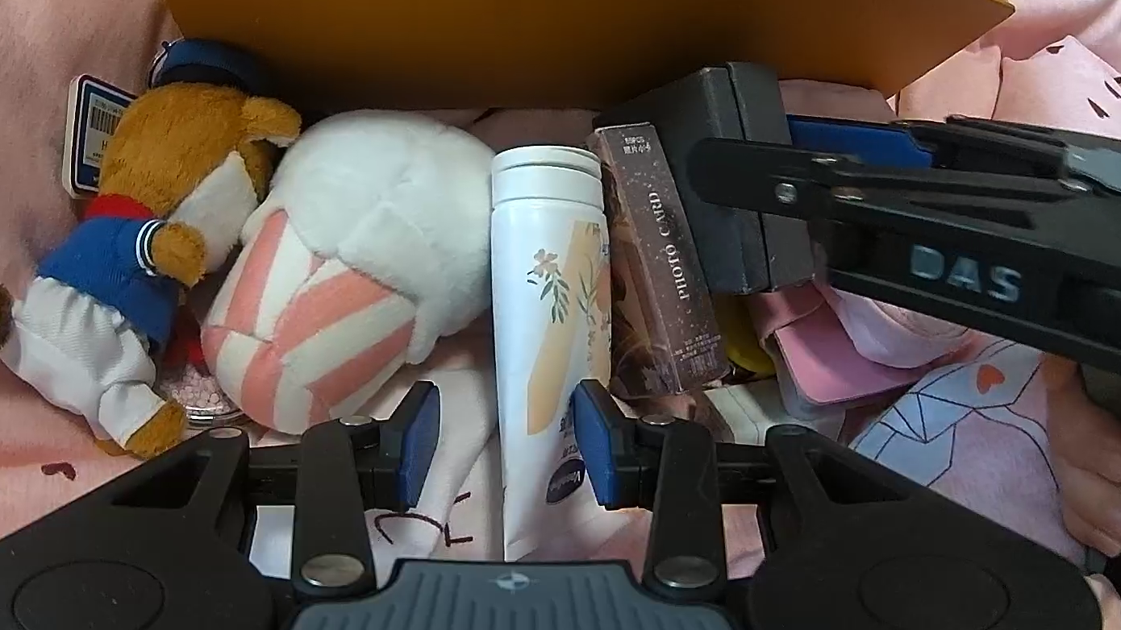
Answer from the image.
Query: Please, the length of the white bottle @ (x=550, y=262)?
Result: Approximately 10.7 cm
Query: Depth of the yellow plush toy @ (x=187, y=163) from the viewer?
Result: Approximately 14.7 cm
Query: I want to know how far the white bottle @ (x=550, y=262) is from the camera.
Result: Approximately 16.0 cm
